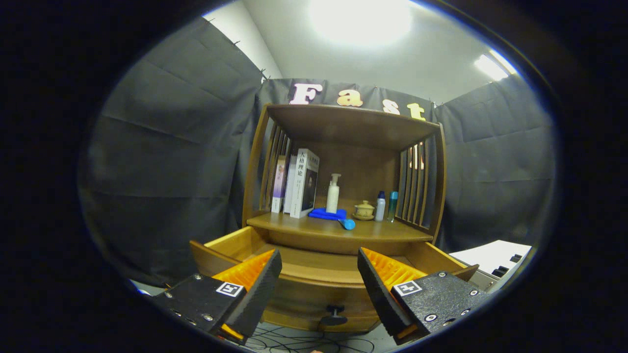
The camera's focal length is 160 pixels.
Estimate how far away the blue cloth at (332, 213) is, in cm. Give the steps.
True size ≈ 13.0 cm
Edges: (310, 212), (346, 215)
Apparent size = √((346 - 310)² + (215 - 212)²) = 36 px
Depth = focal length × true size / apparent size = 160 × 13.0 / 36 = 57.8 cm
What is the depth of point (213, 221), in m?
0.808
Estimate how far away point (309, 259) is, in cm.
42.4
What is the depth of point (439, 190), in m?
0.357
